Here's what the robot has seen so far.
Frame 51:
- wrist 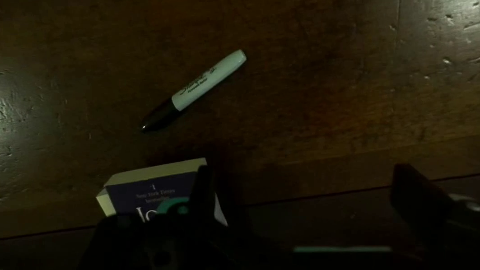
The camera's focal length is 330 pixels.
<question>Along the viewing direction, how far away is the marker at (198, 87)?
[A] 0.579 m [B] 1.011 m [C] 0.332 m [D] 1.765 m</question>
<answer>C</answer>
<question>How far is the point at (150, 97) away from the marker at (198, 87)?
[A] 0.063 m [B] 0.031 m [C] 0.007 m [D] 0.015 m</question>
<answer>A</answer>
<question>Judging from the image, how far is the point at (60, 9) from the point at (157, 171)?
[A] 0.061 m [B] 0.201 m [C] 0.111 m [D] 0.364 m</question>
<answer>B</answer>
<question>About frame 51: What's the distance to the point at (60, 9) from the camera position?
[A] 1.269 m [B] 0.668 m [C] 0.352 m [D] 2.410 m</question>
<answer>C</answer>
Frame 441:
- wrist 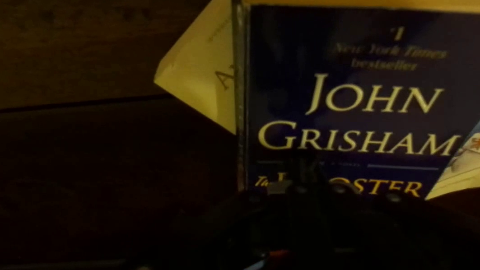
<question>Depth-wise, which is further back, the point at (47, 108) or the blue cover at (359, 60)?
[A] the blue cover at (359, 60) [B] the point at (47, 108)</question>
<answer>B</answer>
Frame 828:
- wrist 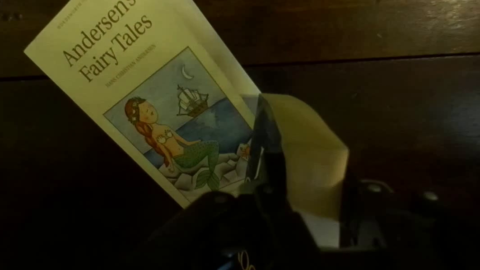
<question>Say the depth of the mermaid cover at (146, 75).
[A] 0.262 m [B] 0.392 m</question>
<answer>A</answer>
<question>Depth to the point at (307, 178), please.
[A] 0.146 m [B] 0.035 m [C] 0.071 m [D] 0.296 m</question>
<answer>A</answer>
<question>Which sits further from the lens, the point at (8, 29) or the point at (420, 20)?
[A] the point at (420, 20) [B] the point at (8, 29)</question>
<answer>B</answer>
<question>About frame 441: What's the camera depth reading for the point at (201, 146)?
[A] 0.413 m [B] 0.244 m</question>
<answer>B</answer>
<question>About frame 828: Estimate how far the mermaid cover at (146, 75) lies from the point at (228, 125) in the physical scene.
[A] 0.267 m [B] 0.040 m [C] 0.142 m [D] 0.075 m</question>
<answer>D</answer>
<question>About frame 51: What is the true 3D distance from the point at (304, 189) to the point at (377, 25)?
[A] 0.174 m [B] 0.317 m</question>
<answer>A</answer>
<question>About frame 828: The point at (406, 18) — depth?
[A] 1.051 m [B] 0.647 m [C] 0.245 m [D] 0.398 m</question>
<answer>C</answer>
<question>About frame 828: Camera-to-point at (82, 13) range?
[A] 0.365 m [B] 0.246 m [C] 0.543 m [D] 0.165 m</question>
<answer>B</answer>
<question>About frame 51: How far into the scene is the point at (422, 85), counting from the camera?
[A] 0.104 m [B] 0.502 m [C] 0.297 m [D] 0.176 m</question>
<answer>C</answer>
